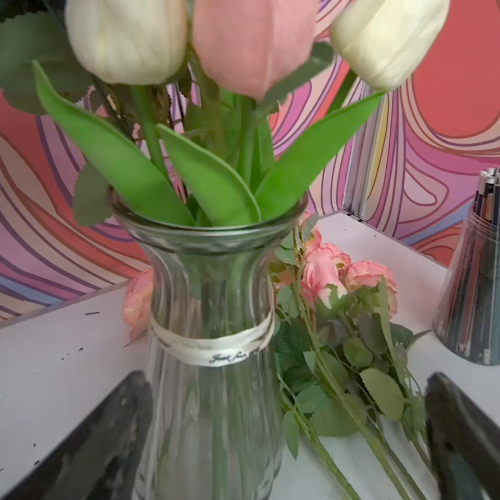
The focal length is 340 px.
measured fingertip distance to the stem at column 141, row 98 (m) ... 0.096
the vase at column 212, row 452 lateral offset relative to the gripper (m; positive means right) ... -0.043
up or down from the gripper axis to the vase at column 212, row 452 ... down
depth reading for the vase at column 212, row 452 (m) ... 0.206
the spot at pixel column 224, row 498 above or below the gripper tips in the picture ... below
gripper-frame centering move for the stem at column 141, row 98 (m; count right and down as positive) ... [-0.047, -0.066]
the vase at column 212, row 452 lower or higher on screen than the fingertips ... lower
